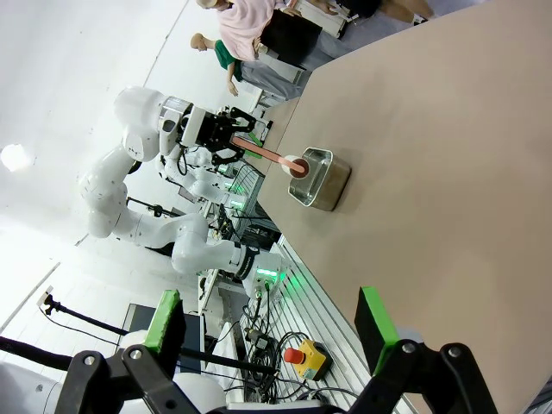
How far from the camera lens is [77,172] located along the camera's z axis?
3632 millimetres

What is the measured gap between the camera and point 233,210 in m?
2.26

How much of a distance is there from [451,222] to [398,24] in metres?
2.68

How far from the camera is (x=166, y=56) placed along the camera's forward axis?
356.1 centimetres

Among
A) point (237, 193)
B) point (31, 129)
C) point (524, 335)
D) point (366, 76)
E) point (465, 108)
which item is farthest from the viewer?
point (31, 129)

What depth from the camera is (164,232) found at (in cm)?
101.5

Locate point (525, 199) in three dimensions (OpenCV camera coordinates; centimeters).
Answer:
(26.3, -1.3, 25.5)

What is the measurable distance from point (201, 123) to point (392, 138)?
1.160ft

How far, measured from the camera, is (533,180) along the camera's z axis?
0.821 ft

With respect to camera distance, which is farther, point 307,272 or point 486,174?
point 307,272

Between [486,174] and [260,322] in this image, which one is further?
[260,322]

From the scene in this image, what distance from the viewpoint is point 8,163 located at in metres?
3.21

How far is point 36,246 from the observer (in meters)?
3.04

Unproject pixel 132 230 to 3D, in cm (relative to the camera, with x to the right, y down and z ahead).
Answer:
(-46.7, 6.1, 93.8)

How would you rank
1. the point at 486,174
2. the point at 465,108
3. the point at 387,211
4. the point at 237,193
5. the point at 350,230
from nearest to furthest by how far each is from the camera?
1. the point at 486,174
2. the point at 465,108
3. the point at 387,211
4. the point at 350,230
5. the point at 237,193

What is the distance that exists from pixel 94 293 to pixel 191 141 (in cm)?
305.6

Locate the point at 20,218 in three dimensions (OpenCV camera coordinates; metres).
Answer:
(-3.641, 0.096, 3.376)

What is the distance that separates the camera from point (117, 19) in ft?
10.49

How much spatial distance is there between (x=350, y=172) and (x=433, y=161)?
0.776 feet

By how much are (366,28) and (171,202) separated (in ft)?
10.98

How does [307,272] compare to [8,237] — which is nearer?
[307,272]

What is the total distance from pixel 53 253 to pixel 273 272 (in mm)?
3370

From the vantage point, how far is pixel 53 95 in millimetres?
3226
